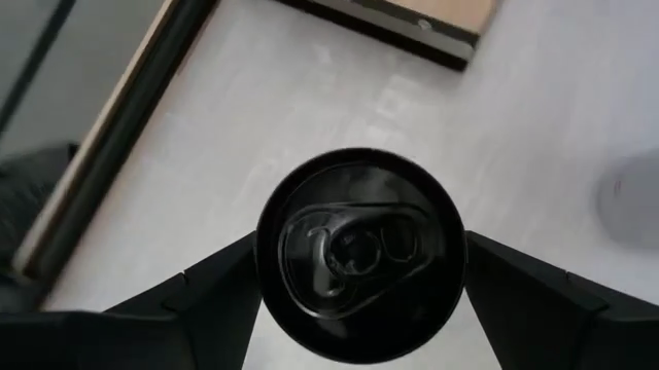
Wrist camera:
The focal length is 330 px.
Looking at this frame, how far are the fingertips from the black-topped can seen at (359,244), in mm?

My estimate: 7 mm.

